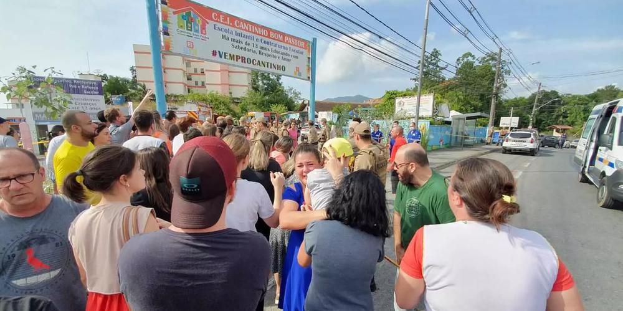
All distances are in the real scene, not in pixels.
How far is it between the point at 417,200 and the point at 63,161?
3.55 meters

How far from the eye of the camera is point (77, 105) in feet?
39.0

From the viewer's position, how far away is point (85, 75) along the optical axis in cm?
3250

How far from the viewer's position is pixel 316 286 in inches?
58.4

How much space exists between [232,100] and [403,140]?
4227cm

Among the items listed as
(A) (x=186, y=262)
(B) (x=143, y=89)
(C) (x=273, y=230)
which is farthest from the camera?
(B) (x=143, y=89)

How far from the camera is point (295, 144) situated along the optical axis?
7102 mm

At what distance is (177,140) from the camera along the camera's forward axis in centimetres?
411

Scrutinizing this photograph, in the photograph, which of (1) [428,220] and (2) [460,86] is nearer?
(1) [428,220]

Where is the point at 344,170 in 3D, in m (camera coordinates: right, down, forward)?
(0.30, 0.13, 2.29)

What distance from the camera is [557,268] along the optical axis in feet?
3.60

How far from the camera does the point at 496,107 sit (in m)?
53.3

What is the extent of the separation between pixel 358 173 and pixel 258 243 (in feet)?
2.48

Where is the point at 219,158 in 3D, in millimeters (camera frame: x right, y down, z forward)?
(-321, 11, 898)

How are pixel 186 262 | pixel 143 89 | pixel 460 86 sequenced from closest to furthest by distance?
pixel 186 262, pixel 460 86, pixel 143 89

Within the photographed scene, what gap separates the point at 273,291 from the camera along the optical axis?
2.88 m

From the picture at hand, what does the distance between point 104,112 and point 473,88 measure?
48755 mm

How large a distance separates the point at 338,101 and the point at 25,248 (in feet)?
159

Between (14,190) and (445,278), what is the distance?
2.16 m

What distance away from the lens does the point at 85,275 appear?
1365 millimetres

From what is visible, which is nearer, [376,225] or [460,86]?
[376,225]

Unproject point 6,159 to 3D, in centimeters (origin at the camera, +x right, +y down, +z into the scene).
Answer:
(-157, 2, 133)

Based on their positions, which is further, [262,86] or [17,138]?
[262,86]
